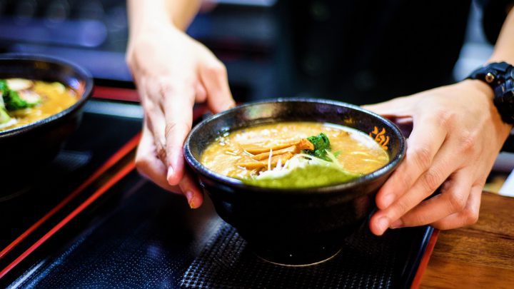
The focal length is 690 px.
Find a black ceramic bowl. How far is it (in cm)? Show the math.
Pixel: (298, 208)
Opposite edges: (201, 184), (392, 171)
Apparent span = √((392 - 201)² + (184 - 171)²) = 191 px
Real span ≈ 17.8 cm
Depth = focal length × real span / apparent span = 690 × 17.8 / 191 = 64.3 cm
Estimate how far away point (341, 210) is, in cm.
61.9
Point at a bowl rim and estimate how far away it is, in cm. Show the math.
Pixel: (299, 191)
Opposite edges: (183, 153), (404, 150)
Apparent span = √((404 - 183)² + (153 - 150)²) = 221 px
Real span ≈ 19.6 cm
Depth = focal length × real span / apparent span = 690 × 19.6 / 221 = 61.2 cm
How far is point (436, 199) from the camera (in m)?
0.697
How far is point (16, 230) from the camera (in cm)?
76.3
